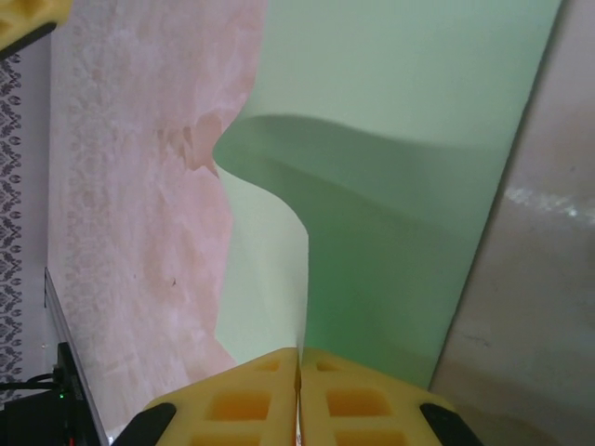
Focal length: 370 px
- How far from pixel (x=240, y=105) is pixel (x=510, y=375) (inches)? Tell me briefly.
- Somewhere around 4.9 inches.
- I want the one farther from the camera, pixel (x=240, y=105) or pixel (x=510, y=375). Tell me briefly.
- Looks like pixel (x=240, y=105).
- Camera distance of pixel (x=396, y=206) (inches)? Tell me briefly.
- It's roughly 3.6 inches from the lens.
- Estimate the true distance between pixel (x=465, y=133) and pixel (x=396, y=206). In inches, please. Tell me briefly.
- 0.9 inches
